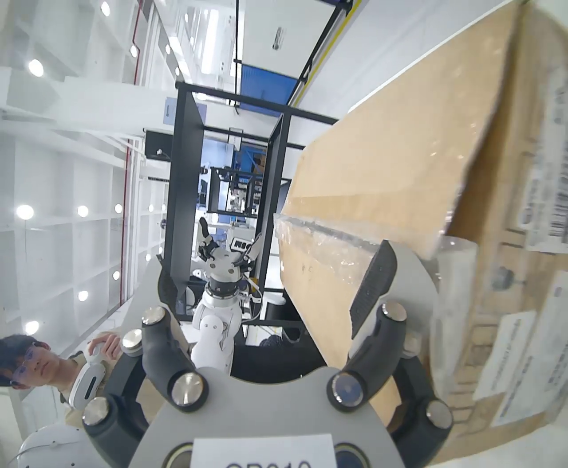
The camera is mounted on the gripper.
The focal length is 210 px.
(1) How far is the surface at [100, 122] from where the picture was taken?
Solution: 354.2 cm.
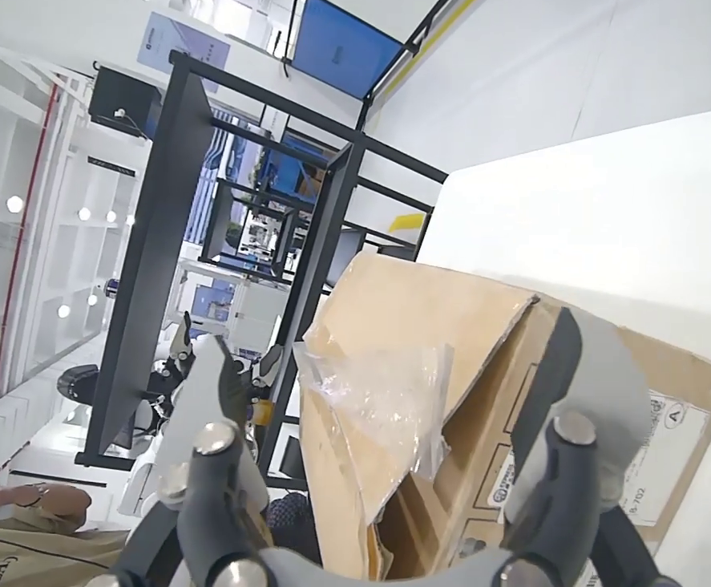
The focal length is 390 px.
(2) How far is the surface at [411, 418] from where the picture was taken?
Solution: 18.4 cm.
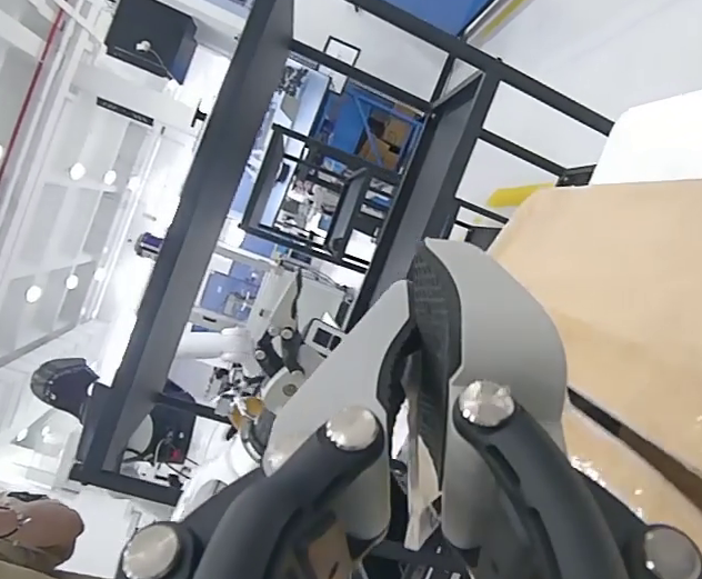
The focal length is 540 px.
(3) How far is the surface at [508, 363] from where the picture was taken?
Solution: 9.7 cm.
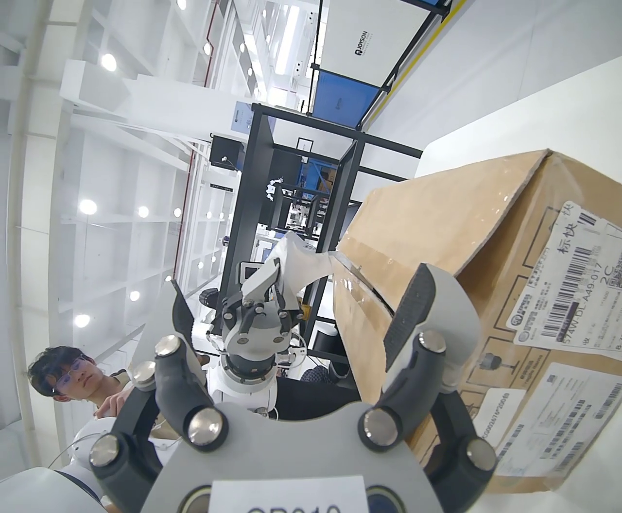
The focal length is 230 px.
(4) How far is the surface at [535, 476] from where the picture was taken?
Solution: 16.5 cm.
